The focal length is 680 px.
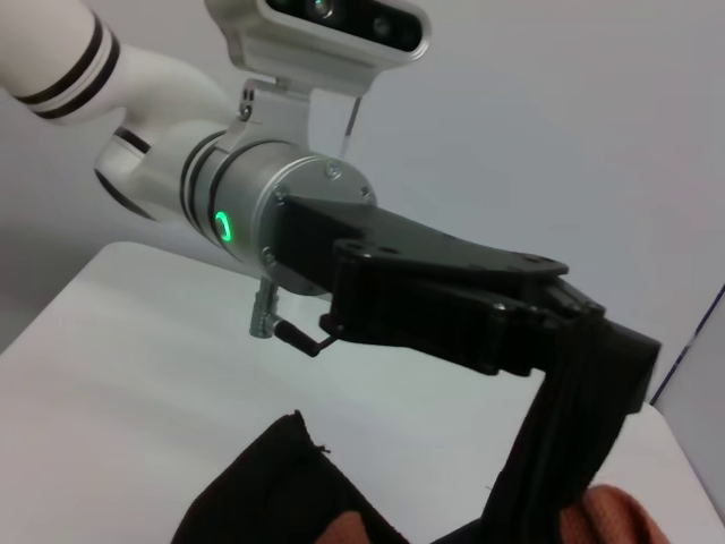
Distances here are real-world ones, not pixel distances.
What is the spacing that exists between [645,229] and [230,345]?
0.40 metres

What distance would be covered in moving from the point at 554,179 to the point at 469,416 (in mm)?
235

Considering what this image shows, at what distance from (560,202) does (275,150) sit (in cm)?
43.0

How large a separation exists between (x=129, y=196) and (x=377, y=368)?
330mm

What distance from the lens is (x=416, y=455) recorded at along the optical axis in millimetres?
527

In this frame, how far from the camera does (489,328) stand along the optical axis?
0.18 meters

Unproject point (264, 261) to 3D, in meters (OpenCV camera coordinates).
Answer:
(-0.041, -0.005, 0.267)

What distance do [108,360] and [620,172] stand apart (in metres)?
0.47

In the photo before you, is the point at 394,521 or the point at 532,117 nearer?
the point at 394,521

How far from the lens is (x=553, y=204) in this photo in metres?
0.66

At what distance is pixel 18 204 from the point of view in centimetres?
69.0

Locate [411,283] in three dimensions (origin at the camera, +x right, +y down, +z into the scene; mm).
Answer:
(12, 3, 191)

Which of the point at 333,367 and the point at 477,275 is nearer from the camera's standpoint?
the point at 477,275

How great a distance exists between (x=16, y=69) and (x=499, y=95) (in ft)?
1.39

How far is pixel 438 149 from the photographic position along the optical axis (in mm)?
640

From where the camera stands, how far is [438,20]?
1.935 ft

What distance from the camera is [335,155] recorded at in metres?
0.65

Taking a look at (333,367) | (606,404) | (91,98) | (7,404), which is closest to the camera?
(606,404)

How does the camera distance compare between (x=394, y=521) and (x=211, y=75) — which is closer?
(x=394, y=521)

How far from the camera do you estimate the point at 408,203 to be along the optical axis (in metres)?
0.67

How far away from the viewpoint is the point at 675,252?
671mm

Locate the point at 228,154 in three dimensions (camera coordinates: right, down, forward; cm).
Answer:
(-6.1, -5.1, 29.6)

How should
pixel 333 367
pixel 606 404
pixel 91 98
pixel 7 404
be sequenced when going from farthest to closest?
pixel 333 367 > pixel 7 404 > pixel 91 98 > pixel 606 404
